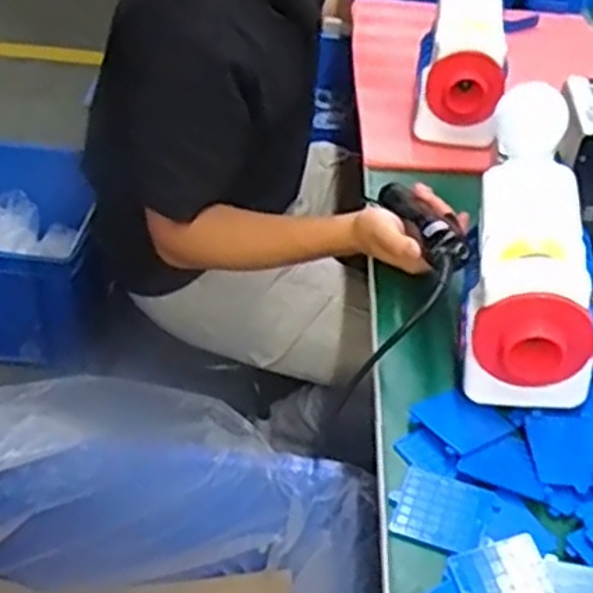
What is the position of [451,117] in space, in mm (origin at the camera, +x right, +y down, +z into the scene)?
(171, -196, 932)

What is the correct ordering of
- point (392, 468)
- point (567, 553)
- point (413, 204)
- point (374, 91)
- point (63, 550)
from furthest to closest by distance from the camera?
point (374, 91), point (63, 550), point (413, 204), point (392, 468), point (567, 553)

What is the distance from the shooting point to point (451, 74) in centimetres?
90.6

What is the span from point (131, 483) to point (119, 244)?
1.419 ft

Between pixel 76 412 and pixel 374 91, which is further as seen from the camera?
pixel 374 91

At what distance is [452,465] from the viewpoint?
2.045 feet

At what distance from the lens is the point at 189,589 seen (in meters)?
0.923

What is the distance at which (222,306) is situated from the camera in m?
1.062

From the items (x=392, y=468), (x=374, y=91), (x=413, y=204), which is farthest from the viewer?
(x=374, y=91)

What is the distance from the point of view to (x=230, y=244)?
2.874 feet

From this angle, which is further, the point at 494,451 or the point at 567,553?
the point at 494,451

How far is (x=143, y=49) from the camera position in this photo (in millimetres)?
823

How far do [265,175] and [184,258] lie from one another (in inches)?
5.41

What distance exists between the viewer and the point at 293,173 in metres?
1.062

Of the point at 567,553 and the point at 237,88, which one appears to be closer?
the point at 567,553

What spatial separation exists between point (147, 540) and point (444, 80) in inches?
23.44

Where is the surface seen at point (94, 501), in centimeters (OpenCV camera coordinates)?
(-21.6, 21.9, 87.9)

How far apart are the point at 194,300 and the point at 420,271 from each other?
0.398 metres

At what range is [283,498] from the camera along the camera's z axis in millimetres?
839

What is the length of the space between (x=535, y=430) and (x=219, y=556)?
0.410m

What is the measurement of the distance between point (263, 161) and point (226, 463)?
333 millimetres

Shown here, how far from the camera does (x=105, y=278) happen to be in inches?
49.16

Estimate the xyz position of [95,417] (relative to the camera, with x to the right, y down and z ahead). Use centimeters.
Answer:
(-21.3, 12.9, 87.7)
